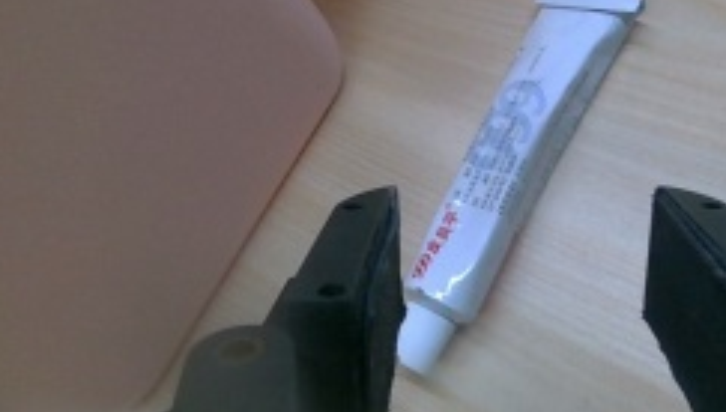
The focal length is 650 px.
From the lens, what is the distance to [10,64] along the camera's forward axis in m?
0.137

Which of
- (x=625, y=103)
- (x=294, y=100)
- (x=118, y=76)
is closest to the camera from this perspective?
(x=118, y=76)

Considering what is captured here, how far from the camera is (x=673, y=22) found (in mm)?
188

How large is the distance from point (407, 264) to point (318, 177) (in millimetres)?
45

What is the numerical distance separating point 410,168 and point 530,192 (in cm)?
4.2

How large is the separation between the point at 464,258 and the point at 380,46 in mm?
91

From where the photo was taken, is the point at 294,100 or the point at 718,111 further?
the point at 294,100

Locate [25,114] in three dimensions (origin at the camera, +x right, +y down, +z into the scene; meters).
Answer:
(-0.067, -0.019, 0.144)

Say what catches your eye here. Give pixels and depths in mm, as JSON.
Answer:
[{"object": "pink box", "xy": [46, 123], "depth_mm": 148}, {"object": "white tube", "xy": [509, 180], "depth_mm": 175}]

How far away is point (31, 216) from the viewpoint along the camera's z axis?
0.155 meters

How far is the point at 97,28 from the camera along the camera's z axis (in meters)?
0.147

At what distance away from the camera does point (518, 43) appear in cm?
20.7

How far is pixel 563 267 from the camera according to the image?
17.9cm

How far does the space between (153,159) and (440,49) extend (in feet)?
0.321

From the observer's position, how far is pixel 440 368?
0.603ft

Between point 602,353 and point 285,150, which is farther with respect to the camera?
point 285,150

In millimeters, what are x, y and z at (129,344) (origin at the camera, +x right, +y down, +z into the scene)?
(-65, 40, 198)

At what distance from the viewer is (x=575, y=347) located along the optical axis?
17.1 centimetres
